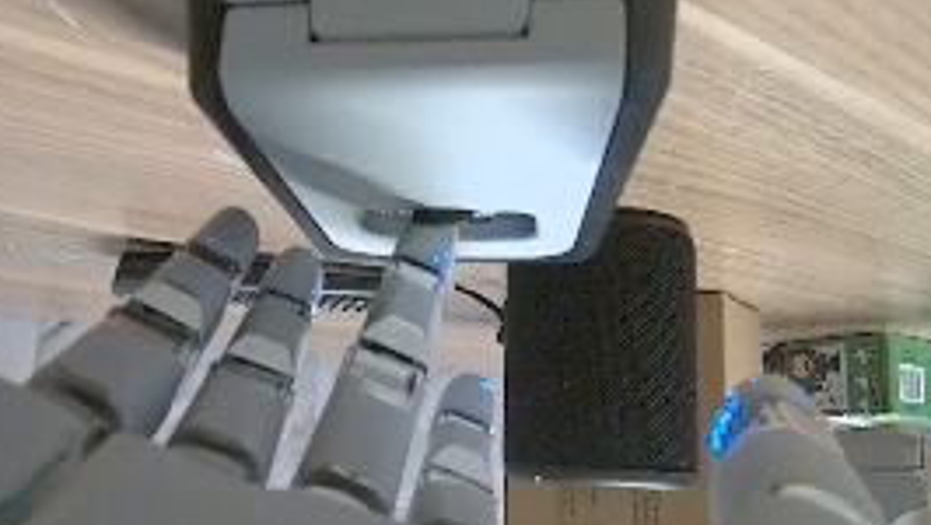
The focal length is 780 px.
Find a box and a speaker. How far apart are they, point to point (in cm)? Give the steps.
Box: at (883, 379), depth ≈ 53.7 cm
Speaker: at (603, 309), depth ≈ 30.9 cm
Offset in the image plane ≈ 26.2 cm
Depth offset = 53.7 - 30.9 = 22.8 cm
Straight-line distance = sqrt(offset in the image plane^2 + depth offset^2) = sqrt(26.2^2 + 22.8^2) = 34.7 cm
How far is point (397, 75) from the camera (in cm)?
13.0
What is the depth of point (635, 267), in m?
0.310
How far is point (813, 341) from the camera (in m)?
0.579
